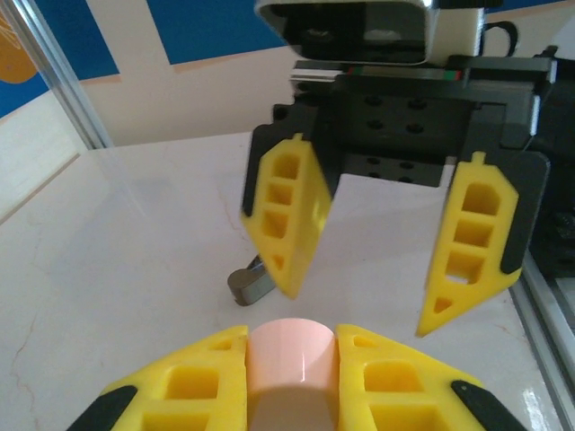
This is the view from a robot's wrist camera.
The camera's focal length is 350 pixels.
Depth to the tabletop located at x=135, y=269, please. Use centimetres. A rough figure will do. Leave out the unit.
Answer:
42
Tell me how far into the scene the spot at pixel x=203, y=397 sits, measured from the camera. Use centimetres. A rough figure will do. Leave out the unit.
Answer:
6
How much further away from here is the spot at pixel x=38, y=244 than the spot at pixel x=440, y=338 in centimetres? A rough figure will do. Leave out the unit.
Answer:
22
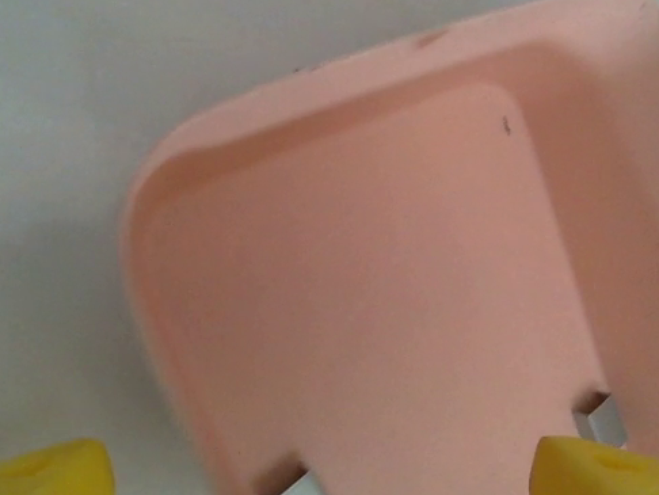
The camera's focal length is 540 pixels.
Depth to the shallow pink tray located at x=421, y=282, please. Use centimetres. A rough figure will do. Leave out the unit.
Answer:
14
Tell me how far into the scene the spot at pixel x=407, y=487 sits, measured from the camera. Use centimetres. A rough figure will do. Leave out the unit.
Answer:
14
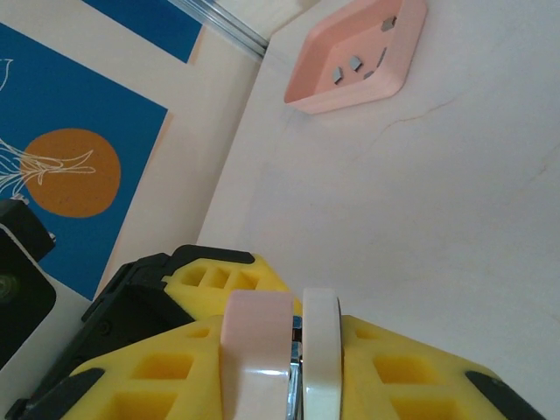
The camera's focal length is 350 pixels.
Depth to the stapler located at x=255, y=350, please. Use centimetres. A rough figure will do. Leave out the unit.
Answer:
7
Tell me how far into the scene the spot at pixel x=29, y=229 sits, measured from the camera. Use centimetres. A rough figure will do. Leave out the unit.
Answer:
12
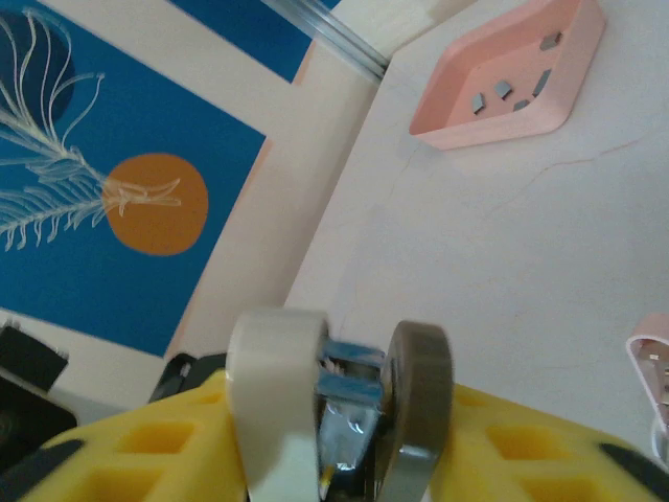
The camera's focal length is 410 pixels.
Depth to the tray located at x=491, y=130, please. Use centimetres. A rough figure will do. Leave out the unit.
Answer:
38
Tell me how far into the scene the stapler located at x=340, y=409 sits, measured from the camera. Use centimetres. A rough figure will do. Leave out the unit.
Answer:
8
